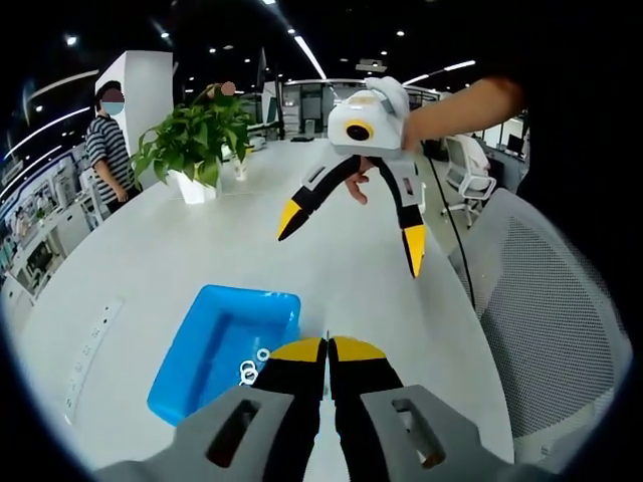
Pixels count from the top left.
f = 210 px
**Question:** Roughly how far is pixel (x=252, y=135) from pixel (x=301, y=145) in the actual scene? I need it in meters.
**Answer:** 0.34 m

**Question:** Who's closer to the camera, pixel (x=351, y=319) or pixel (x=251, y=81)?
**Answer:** Pixel (x=351, y=319)

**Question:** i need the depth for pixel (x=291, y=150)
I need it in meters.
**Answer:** 1.15 m

